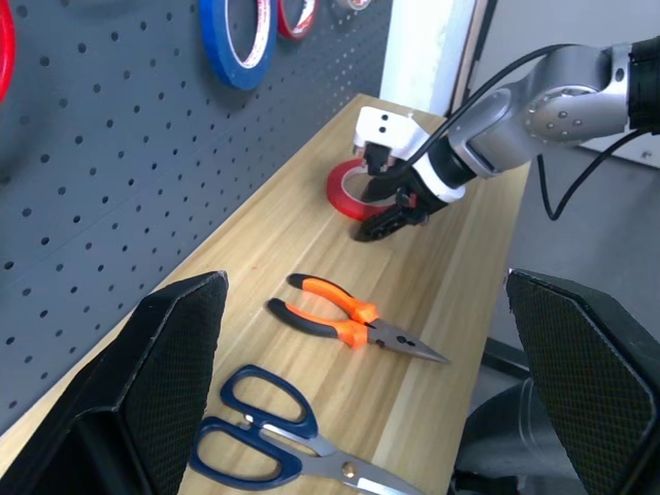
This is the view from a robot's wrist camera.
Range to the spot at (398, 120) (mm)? 389
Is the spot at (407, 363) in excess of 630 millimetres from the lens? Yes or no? no
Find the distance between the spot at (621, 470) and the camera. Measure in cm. 6.3
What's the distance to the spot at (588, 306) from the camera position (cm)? 7.4
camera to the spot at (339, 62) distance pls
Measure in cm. 54.6
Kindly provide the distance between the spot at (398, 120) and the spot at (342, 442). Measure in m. 0.288
